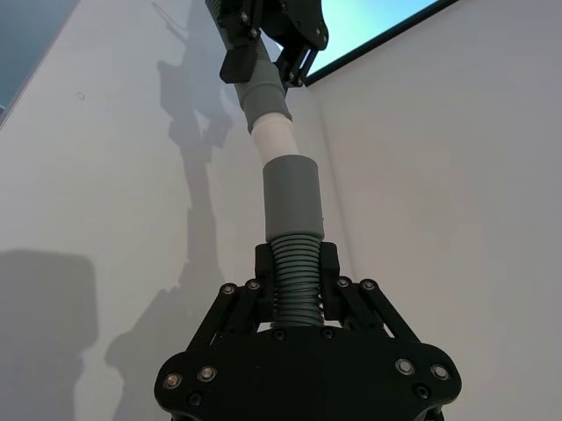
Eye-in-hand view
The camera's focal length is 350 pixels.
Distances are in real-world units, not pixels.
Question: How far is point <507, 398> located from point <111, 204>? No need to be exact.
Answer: 18 in

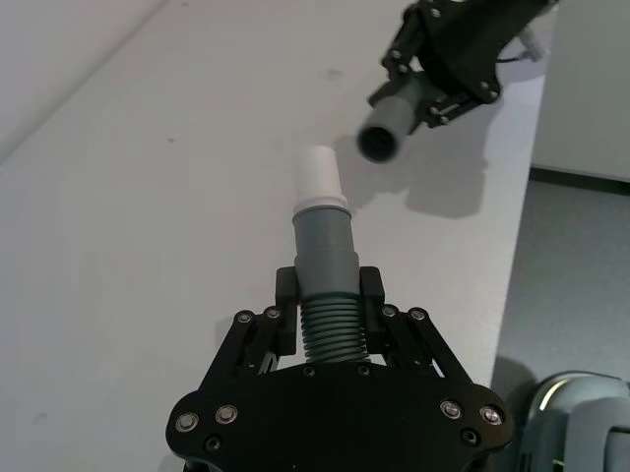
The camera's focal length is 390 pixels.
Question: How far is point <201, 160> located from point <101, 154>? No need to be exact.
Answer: 4 in

